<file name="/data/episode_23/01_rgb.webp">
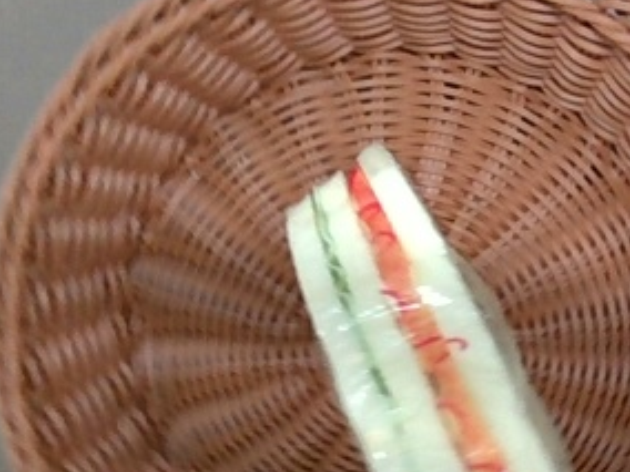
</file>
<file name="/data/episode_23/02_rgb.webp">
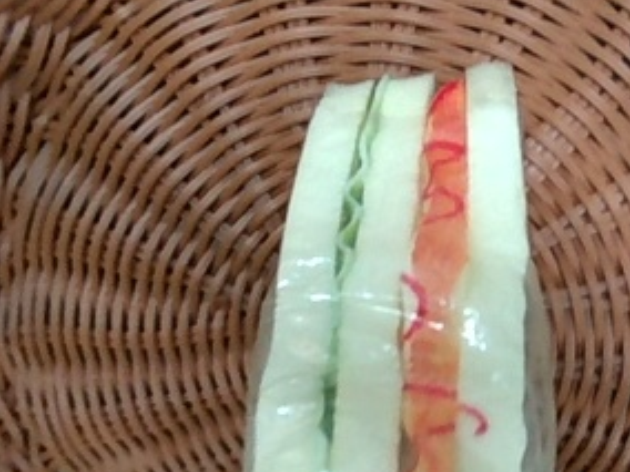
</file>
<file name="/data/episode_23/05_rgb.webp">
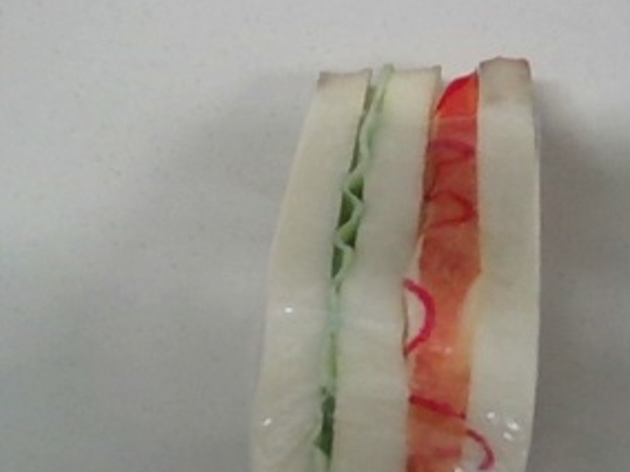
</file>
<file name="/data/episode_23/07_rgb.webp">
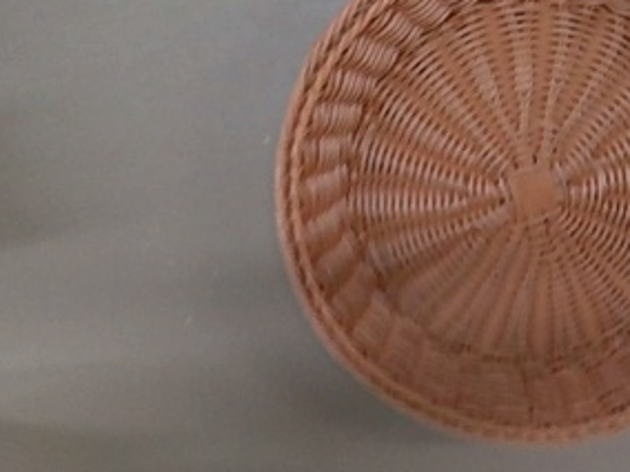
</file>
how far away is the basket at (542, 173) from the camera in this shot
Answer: Measured from the camera, the basket at (542, 173) is 505 mm away.
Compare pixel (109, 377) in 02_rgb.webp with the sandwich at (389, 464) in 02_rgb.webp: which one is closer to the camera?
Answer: From the camera's viewpoint, the closer of pixel (109, 377) in 02_rgb.webp and the sandwich at (389, 464) in 02_rgb.webp is the sandwich at (389, 464) in 02_rgb.webp.
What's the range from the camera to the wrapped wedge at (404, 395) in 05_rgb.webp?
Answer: Along the camera's viewing axis, the wrapped wedge at (404, 395) in 05_rgb.webp is 123 mm out.
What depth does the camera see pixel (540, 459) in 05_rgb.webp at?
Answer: Measured from the camera, pixel (540, 459) in 05_rgb.webp is 234 mm away.
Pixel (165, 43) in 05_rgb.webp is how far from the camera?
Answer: From the lens, pixel (165, 43) in 05_rgb.webp is about 218 mm away.
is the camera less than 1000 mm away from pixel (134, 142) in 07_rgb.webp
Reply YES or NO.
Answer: YES
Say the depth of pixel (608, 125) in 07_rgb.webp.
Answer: The camera sees pixel (608, 125) in 07_rgb.webp at a depth of 494 mm.
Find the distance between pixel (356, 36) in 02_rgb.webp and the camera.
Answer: The camera's distance to pixel (356, 36) in 02_rgb.webp comes out to 222 mm.
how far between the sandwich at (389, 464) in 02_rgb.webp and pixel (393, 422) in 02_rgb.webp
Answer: The Euclidean distance from the sandwich at (389, 464) in 02_rgb.webp to pixel (393, 422) in 02_rgb.webp measures 8 mm.
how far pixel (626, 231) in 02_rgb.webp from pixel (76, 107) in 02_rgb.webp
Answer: The distance from pixel (626, 231) in 02_rgb.webp to pixel (76, 107) in 02_rgb.webp is 147 mm.
